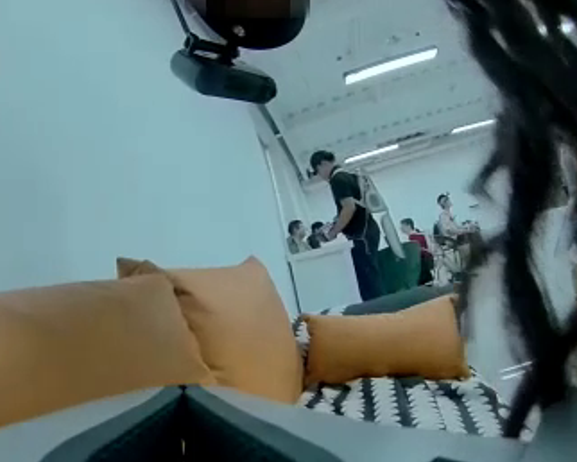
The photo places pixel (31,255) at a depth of 29 centimeters.
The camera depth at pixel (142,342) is 20 centimeters.
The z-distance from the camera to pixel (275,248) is 194 centimeters.
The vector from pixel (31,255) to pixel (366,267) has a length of 237 centimeters.
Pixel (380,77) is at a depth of 376 centimeters.
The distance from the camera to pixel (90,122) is 49 centimeters.
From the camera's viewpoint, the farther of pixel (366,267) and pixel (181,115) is pixel (366,267).
